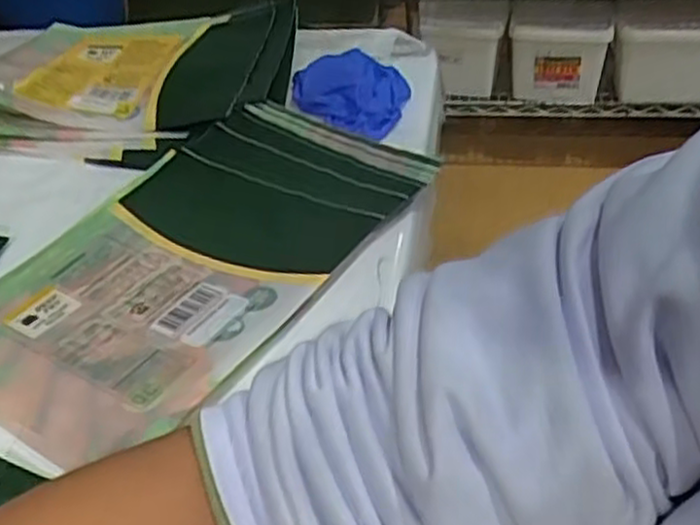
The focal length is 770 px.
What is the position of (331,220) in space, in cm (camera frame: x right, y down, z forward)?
(-1.2, -2.8, 50.2)

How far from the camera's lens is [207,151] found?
1.825 ft

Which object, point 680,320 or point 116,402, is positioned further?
point 116,402

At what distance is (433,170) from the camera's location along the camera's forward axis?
1.698 feet

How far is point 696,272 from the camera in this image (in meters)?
0.199

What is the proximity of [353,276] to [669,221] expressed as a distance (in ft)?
0.840

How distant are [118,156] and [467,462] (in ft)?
1.481

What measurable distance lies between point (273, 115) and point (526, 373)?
0.412 metres

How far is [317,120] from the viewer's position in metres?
0.587

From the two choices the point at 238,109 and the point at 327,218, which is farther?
the point at 238,109

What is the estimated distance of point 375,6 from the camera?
2086 millimetres

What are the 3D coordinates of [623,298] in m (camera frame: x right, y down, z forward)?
(0.075, 0.010, 0.211)

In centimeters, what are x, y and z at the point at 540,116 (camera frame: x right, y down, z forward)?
(39.5, -30.5, 159.9)

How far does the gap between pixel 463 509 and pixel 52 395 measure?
257 mm

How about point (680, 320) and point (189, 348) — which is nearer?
point (680, 320)

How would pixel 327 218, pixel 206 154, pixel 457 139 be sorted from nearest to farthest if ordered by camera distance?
pixel 327 218 < pixel 206 154 < pixel 457 139

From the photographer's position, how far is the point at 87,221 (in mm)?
512

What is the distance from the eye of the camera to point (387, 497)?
234 mm

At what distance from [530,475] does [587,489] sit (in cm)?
1.6

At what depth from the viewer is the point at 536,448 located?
215 mm

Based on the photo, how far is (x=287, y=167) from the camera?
1.766ft

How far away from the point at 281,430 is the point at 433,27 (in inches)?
53.78

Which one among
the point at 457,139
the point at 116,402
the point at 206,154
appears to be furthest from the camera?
the point at 457,139
